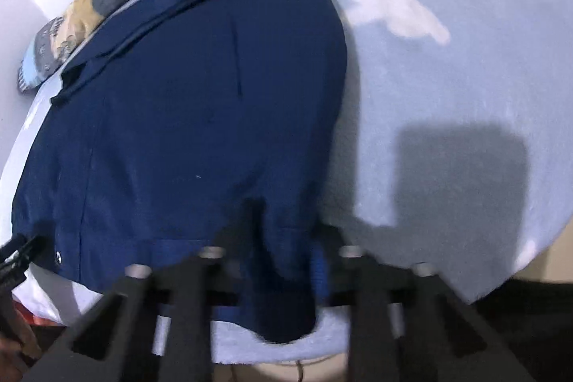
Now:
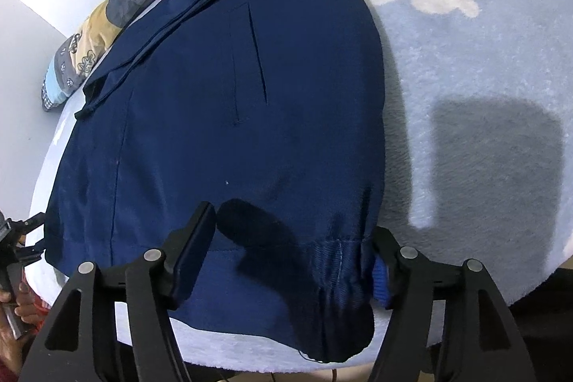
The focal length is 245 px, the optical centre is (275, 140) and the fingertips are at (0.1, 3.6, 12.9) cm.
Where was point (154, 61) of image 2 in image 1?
[134, 54]
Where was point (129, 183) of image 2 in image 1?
[102, 173]
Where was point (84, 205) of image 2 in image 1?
[54, 193]
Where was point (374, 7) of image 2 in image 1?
[349, 25]
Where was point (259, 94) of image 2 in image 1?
[234, 95]
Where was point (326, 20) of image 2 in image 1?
[305, 32]
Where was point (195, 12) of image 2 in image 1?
[179, 11]
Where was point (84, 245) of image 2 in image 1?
[53, 234]
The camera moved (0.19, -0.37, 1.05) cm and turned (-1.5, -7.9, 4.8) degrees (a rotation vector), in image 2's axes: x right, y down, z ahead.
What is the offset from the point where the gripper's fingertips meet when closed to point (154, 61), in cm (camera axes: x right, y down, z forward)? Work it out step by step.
Same point in image 1: (134, 54)
Lens distortion: too large to triangulate
Depth by eye ≈ 24.5 cm
Right of the camera ≈ -13.8 cm
Down from the camera ≈ -9.1 cm
Offset = (right, down, depth) − fingertips = (-13.8, -9.1, 24.5) − (0.1, 3.6, 12.9) = (-13.9, -12.7, 11.6) cm
Between the fingers? no
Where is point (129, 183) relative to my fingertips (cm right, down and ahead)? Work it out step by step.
Same point in image 1: (102, 173)
Lens distortion: too large to triangulate
Depth by eye ≈ 18.6 cm
Right of the camera ≈ -12.8 cm
Down from the camera ≈ 3.7 cm
Offset = (right, down, depth) − fingertips = (-12.8, 3.7, 18.6) − (0.1, 3.6, 12.9) = (-12.9, 0.1, 5.7) cm
Between the fingers? no
